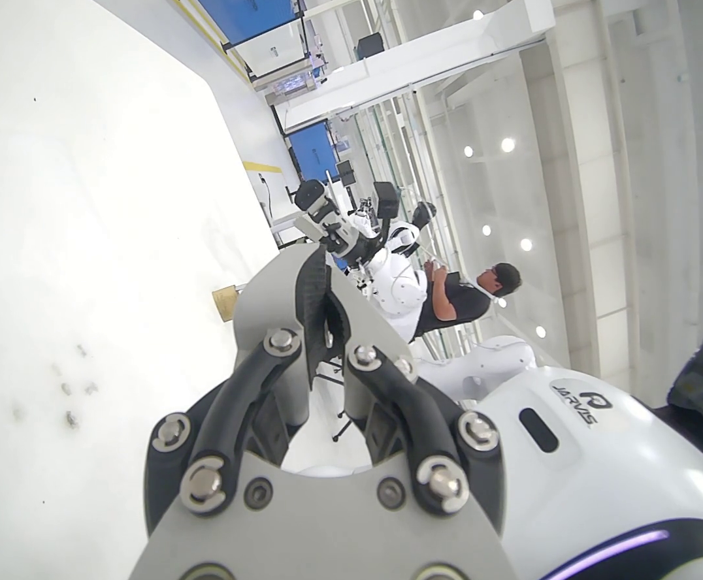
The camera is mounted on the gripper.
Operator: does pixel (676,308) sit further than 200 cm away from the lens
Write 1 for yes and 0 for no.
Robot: 1
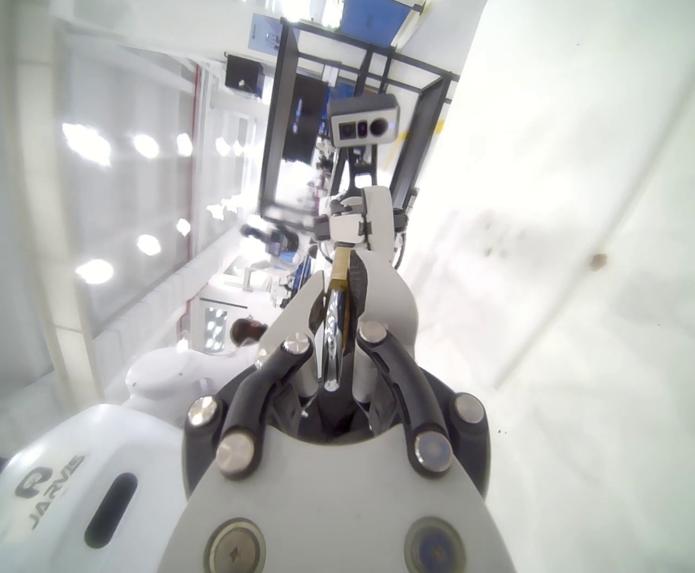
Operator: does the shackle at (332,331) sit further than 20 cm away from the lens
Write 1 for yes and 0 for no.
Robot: 0
